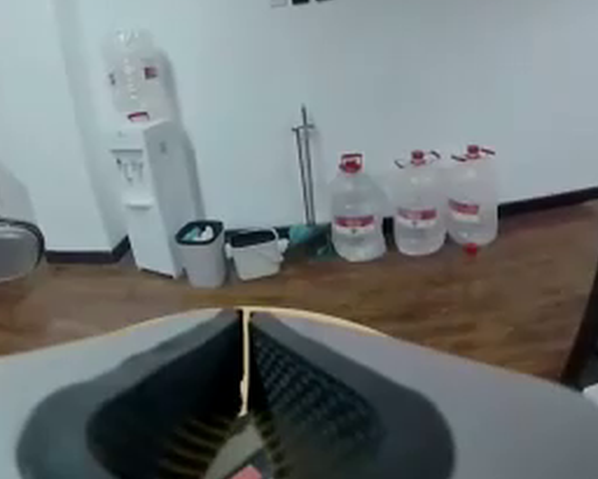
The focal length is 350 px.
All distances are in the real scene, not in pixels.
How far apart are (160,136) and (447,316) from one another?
59.82 inches

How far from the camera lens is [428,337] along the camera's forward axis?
1.427 metres

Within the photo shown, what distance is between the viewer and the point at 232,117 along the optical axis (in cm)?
173.0

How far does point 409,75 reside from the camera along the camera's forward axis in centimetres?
163.7

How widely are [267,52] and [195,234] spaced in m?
0.997

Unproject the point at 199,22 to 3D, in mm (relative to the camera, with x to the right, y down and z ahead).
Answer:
(-481, -1074, 1486)

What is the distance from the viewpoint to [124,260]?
205.5 centimetres

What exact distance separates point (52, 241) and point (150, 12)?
5.041 ft

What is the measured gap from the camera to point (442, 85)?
65.28 inches

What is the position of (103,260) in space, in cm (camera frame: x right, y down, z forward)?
(-117.5, 17.4, 199.6)

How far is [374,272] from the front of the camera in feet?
5.911

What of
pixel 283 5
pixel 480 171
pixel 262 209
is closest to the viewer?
pixel 283 5

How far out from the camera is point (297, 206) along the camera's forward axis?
6.474 feet

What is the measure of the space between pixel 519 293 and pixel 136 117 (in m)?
1.942

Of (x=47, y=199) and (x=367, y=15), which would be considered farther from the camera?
(x=47, y=199)

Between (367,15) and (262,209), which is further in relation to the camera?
(262,209)

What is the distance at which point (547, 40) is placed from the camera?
153.9 centimetres

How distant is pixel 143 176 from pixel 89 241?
70.8cm

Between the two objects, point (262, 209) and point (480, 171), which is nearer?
point (480, 171)

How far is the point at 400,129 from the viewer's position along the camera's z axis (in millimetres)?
1768

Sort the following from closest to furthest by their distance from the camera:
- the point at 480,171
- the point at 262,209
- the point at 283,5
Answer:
the point at 283,5, the point at 480,171, the point at 262,209

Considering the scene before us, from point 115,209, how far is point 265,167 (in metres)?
0.955

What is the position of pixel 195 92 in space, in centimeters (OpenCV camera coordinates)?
(-53.3, -75.2, 165.9)
